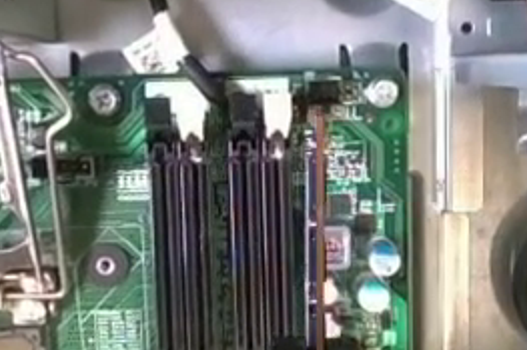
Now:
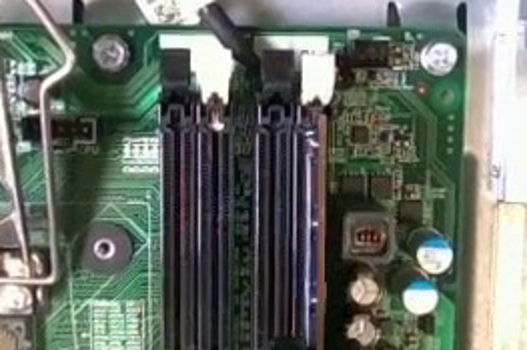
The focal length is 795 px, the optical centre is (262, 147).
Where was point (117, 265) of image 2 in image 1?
[116, 279]
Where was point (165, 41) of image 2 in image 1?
[150, 88]
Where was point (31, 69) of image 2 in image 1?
[36, 116]
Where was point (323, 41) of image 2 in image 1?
[284, 82]
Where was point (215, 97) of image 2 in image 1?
[192, 135]
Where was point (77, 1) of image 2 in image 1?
[73, 54]
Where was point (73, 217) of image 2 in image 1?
[77, 239]
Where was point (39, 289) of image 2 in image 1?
[51, 302]
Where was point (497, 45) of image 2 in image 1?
[436, 78]
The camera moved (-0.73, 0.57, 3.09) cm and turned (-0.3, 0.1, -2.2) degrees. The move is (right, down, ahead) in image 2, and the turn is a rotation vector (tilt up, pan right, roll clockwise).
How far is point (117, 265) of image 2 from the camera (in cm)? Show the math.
Same point in image 1: (116, 279)
Lens distortion: small
With the camera's turn undone = (116, 279) rotated by (0.3, -0.1, 2.2) degrees = (110, 269)
Shift in x = 110 − 117 = -7 px, too small to triangulate
Depth by eye ≈ 17.6 cm
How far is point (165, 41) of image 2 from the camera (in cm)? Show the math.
Same point in image 1: (150, 88)
Lens distortion: small
With the camera's turn undone = (150, 88) rotated by (0.3, -0.1, 2.2) degrees = (151, 80)
Shift in y = 80 − 41 = 39 px
Pixels from centre = 80 − 147 = -67 px
Depth = (focal length × move down − pixels from centre × move ahead) / shift = (795 × 0.57 − (-67) × 3.09) / 39 = (453.15 − (-207.03)) / 39 = 660.18 / 39 = 16.9 cm
